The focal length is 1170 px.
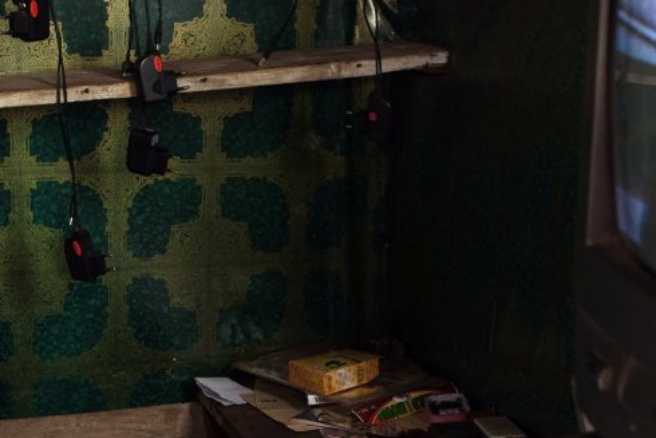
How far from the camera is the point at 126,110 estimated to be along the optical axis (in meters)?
3.43

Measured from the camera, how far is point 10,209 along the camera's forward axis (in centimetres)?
340

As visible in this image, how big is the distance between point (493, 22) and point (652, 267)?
197 cm

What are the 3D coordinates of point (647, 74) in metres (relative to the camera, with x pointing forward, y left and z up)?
(1.08, -0.29, 0.13)

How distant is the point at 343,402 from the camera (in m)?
3.31

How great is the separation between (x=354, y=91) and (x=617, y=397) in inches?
101

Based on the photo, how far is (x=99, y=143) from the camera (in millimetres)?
3424

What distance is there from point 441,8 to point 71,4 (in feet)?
3.47

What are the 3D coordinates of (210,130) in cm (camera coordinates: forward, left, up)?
(353, 36, 27)

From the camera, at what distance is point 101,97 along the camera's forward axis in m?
3.02

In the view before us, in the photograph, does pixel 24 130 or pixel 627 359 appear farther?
pixel 24 130

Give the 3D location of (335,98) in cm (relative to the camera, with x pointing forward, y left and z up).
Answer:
(361, -2, 37)

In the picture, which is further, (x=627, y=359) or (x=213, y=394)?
(x=213, y=394)

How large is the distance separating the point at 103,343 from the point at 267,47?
1.04 meters

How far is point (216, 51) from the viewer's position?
11.4ft

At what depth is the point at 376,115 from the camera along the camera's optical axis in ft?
10.2

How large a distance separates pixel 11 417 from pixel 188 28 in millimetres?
1302

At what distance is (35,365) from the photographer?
3535mm

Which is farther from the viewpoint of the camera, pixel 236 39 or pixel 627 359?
pixel 236 39

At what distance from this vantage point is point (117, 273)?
3.54 metres

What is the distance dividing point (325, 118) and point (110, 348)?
3.21 feet
